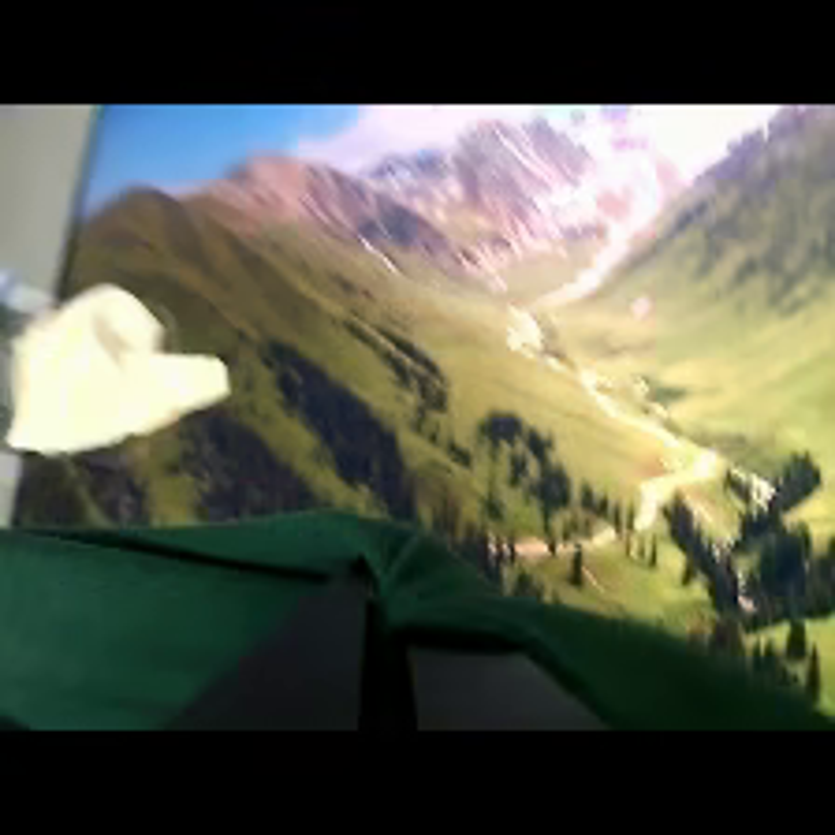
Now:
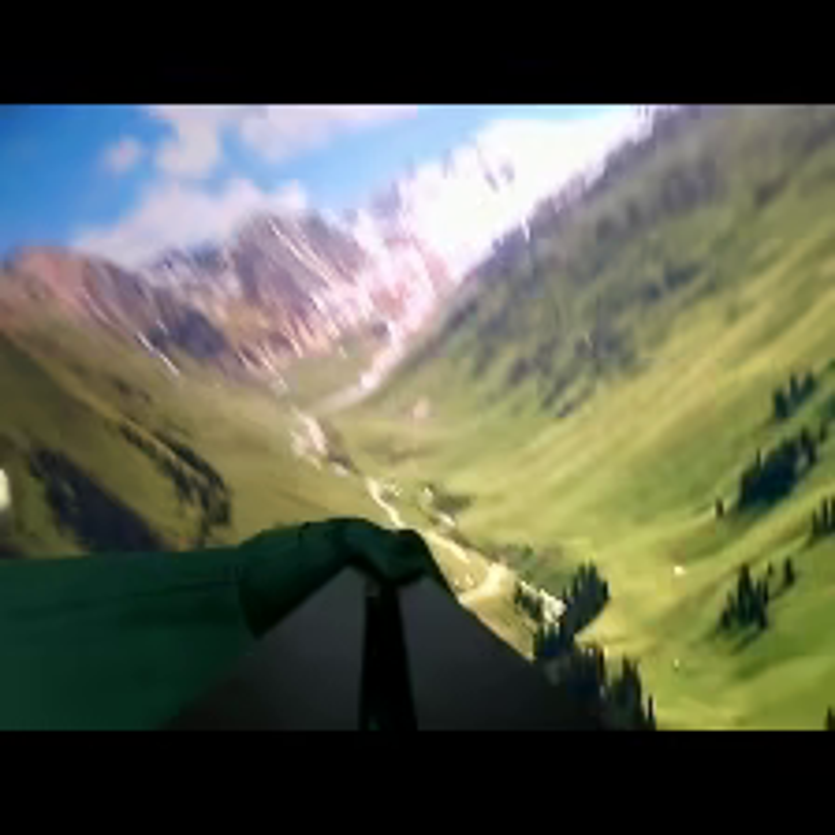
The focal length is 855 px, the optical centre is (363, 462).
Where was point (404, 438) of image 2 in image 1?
[621, 333]
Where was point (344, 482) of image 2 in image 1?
[558, 374]
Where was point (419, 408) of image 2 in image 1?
[638, 305]
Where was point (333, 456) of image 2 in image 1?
[548, 350]
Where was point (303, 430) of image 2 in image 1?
[520, 326]
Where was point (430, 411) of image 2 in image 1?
[650, 309]
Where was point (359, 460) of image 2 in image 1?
[574, 354]
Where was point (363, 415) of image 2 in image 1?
[581, 312]
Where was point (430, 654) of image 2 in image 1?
on the gripper
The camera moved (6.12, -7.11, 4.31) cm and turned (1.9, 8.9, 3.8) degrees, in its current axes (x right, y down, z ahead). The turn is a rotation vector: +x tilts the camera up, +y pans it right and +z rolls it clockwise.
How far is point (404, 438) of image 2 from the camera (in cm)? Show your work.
In image 1: (621, 333)
Lens distortion: small
With the camera's turn undone = (621, 333) rotated by (-1.9, -8.9, -3.8) degrees = (473, 354)
Shift in y = 354 - 438 = -84 px
Pixels from centre = 354 - 462 = -108 px
Depth = (focal length * move down - pixels from centre * move ahead) / shift = (855 * (-7.11) - (-108) * 4.31) / (-84) = (-6079.05 - (-465.48)) / (-84) = -5613.57 / (-84) = 66.8 cm
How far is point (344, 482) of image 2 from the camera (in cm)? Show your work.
In image 1: (558, 374)
Lens distortion: small
With the camera's turn undone = (558, 374) rotated by (-1.9, -8.9, -3.8) degrees = (417, 396)
Shift in y = 396 - 482 = -86 px
Pixels from centre = 396 - 462 = -66 px
Depth = (focal length * move down - pixels from centre * move ahead) / shift = (855 * (-7.11) - (-66) * 4.31) / (-86) = (-6079.05 - (-284.46)) / (-86) = -5794.59 / (-86) = 67.4 cm
